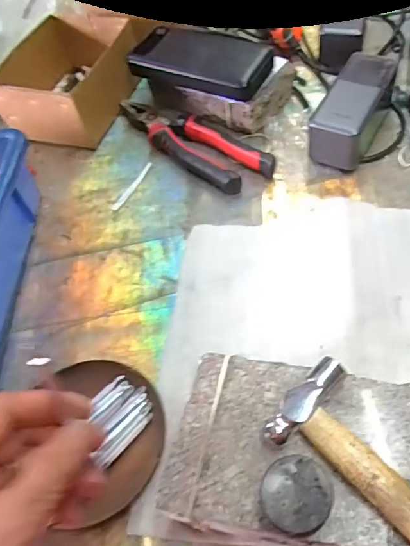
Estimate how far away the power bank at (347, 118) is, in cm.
49.1
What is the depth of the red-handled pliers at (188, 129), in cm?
50.7
